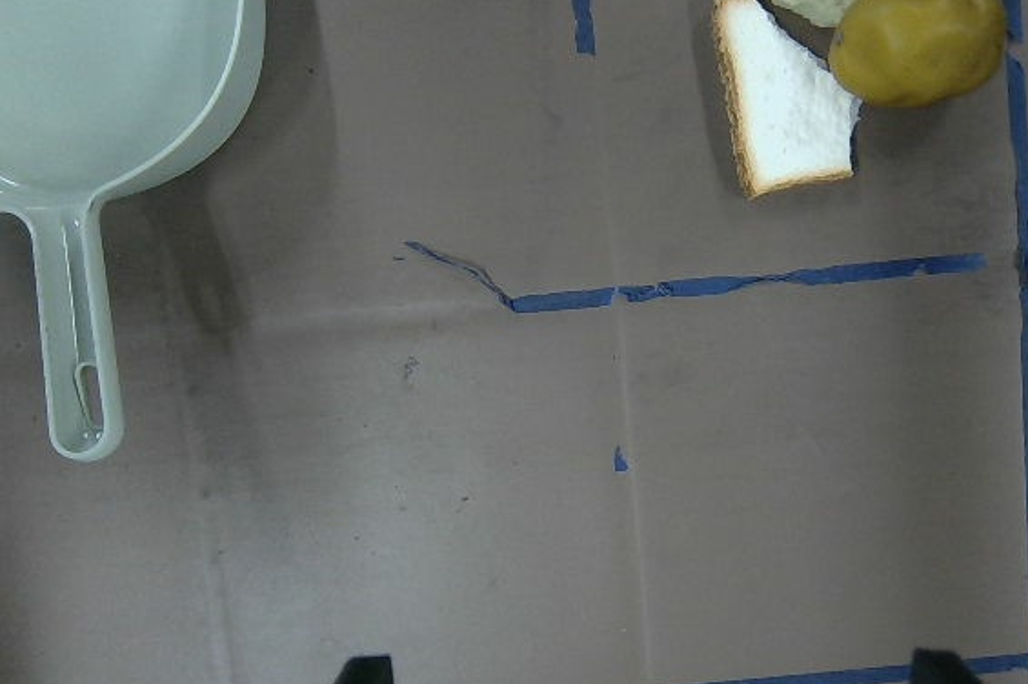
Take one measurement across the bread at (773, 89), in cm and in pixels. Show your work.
Real size ≈ 5.8 cm
Opposite edges: (726, 97), (834, 79)
Apparent size = sqrt((834 - 726)^2 + (97 - 79)^2) = 109 px
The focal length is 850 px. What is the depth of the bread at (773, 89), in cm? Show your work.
Depth = focal length * real size / apparent size = 850 * 5.8 / 109 = 45.2 cm
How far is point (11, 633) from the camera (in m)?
0.500
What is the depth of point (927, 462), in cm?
49.2
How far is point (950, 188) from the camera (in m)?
0.477
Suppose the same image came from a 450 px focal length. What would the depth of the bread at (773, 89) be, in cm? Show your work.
Depth = focal length * real size / apparent size = 450 * 5.8 / 109 = 23.9 cm
